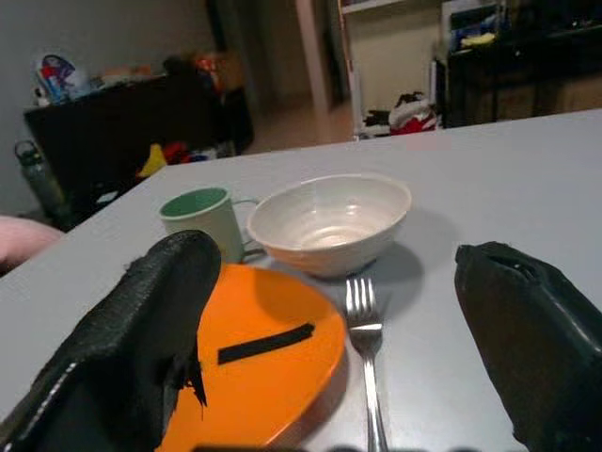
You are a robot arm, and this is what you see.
Q1. From this vantage point, how far off is the spot at column 299, row 357? I need it in cm.
A1. 29.2 cm

Q2. What distance is there between the bowl at column 329, row 221 and the spot at column 386, row 411? I need it in cm.
A2. 22.8 cm

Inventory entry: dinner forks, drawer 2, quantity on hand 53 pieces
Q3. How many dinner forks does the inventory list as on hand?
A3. 53 pieces

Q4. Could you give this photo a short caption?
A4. Robot gripper over a simple table setting

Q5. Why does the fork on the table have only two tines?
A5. It actually has four tines.

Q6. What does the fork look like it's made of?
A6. Shiny metal, likely stainless steel

Q7. At what distance from the camera does the bowl at column 329, row 221 appear? I need it in cm.
A7. 44.0 cm

